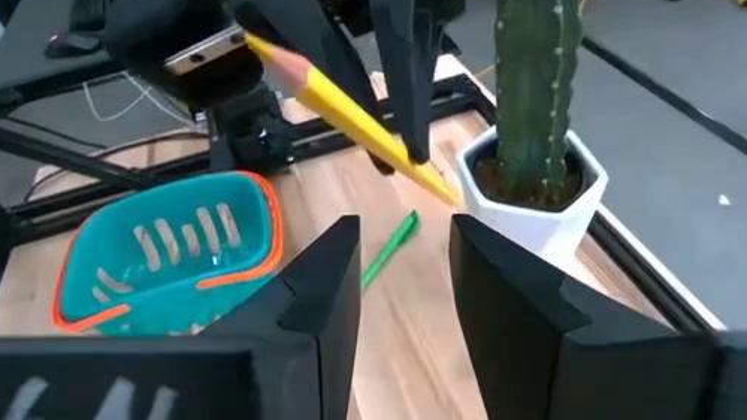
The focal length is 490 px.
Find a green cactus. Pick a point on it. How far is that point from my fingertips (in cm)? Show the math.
Where the fingertips would meet: pixel (411, 234), depth ≈ 10.9 cm
Green cactus: pixel (534, 60), depth ≈ 37.5 cm
Ahead = object depth - fingertip depth = 37.5 - 10.9 = 26.6 cm
Right of the fingertips ≈ 12.1 cm
Down from the fingertips ≈ -8.9 cm
Total distance = sqrt(ahead^2 + right^2 + down^2) = sqrt(26.6^2 + 12.1^2 + (-8.9)^2) = 30.5 cm
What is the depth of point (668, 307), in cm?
48.8
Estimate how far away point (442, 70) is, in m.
0.87
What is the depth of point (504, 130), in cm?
44.5
